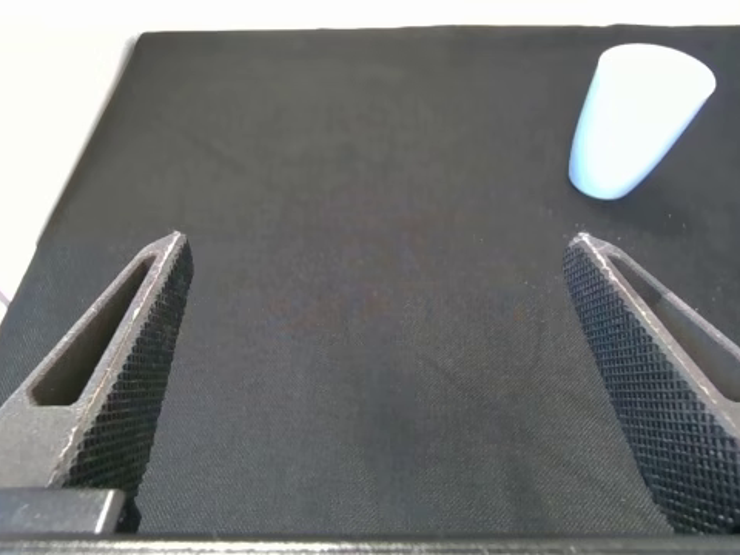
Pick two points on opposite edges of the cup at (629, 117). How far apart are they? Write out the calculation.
Physical span ≈ 7.2 cm
Edges: (590, 88), (669, 147)
Span in pixels = √((669 − 590)² + (147 − 88)²) = 99 px
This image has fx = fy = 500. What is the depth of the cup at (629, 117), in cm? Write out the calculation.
Distance from the camera = focal length × physical span / span in pixels = 500 × 7.2 / 99 = 36.4 cm
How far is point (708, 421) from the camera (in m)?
0.075
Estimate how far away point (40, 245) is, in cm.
39.5
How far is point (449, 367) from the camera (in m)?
0.325
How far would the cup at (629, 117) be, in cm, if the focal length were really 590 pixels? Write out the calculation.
Distance from the camera = focal length × physical span / span in pixels = 590 × 7.2 / 99 = 42.9 cm
